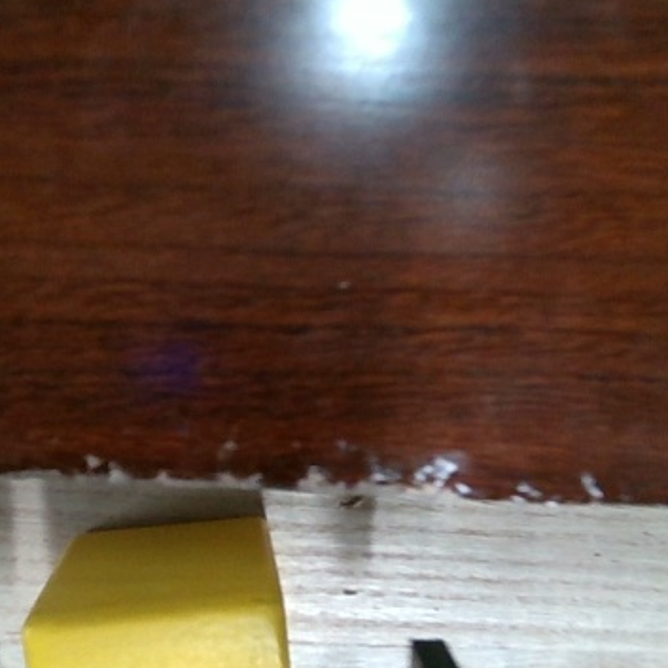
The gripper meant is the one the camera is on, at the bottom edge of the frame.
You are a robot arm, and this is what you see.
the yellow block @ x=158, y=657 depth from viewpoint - 13.2 cm
